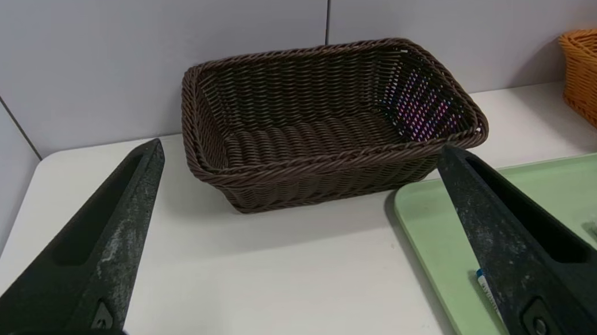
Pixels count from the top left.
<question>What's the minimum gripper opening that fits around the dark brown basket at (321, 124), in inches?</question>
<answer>Around 7.4 inches, I'd say.</answer>
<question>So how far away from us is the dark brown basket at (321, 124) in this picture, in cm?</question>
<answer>50.7 centimeters from the camera.</answer>
